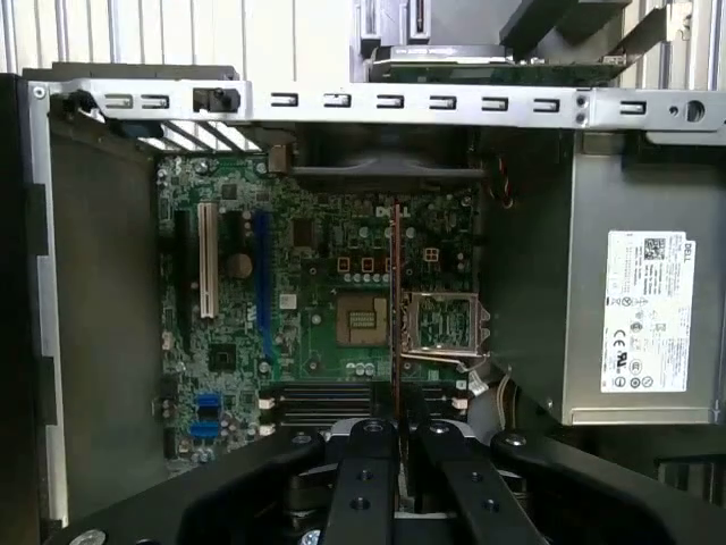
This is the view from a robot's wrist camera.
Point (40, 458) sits 19.9 centimetres from the camera.
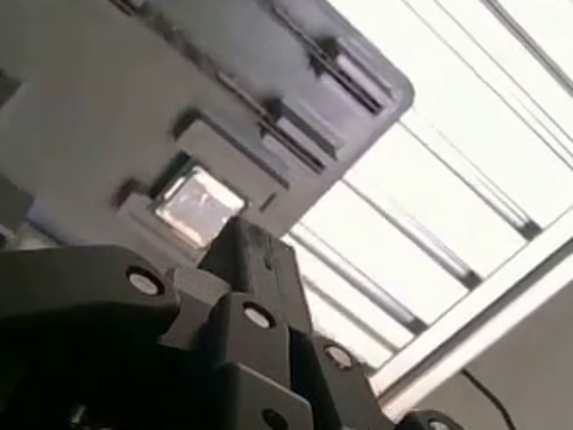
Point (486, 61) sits 36.1 centimetres from the camera.
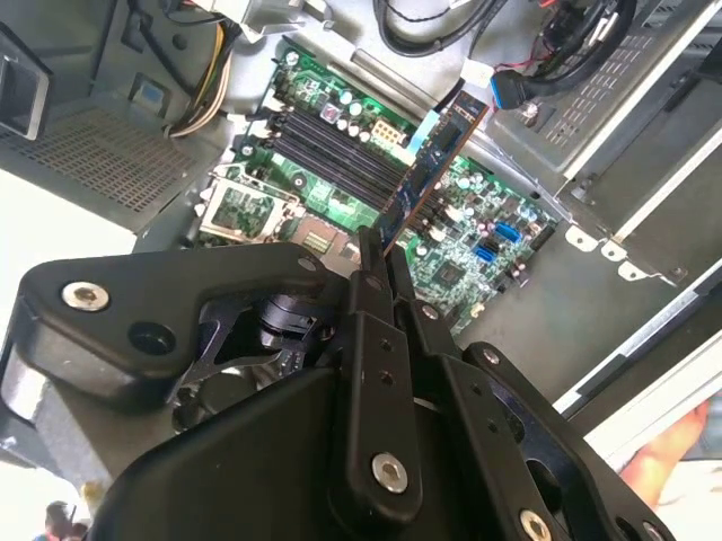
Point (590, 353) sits 27.3 centimetres from the camera.
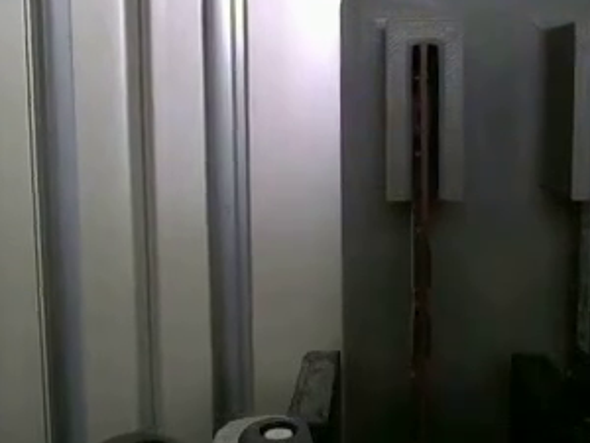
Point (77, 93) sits 17.7 centimetres from the camera.
